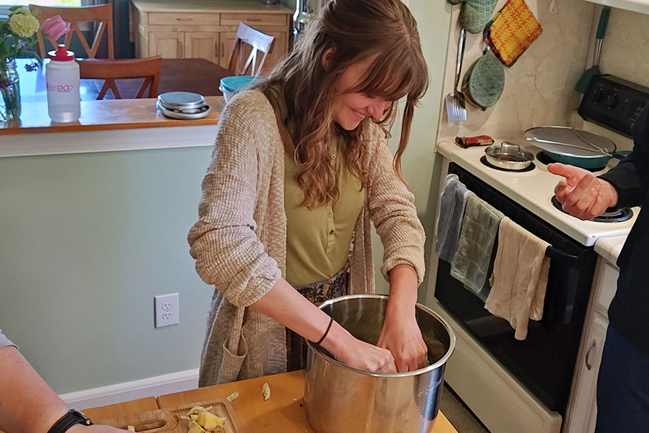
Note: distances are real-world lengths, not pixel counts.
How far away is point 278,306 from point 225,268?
0.34ft

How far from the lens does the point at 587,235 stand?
194 centimetres

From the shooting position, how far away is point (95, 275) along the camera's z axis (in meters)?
2.37

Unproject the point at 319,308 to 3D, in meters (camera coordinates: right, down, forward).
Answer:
(-0.01, 0.15, 1.27)

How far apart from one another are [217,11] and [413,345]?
16.3 feet

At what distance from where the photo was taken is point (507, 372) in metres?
2.41

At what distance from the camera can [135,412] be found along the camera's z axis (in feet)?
3.99

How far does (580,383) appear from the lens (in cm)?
210

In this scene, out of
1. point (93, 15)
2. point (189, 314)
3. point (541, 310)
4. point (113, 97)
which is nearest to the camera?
point (541, 310)

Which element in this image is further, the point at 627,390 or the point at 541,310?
the point at 541,310

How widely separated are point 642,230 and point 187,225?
4.62 feet

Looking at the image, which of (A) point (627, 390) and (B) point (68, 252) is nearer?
(A) point (627, 390)

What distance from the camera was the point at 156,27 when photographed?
5.68 meters

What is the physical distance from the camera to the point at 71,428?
1035mm

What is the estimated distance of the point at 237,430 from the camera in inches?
45.5

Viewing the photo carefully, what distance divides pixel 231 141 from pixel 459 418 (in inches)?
65.3

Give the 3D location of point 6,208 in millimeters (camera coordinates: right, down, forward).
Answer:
(-887, -22, 2174)

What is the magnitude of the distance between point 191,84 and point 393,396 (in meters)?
2.76

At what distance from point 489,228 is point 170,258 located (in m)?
1.01

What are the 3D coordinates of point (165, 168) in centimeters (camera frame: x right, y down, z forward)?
(-48, -15, 236)

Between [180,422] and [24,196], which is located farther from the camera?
[24,196]

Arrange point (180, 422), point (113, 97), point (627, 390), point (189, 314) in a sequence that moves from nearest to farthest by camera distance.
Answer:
point (180, 422) → point (627, 390) → point (189, 314) → point (113, 97)

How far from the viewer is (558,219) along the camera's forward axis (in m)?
2.04
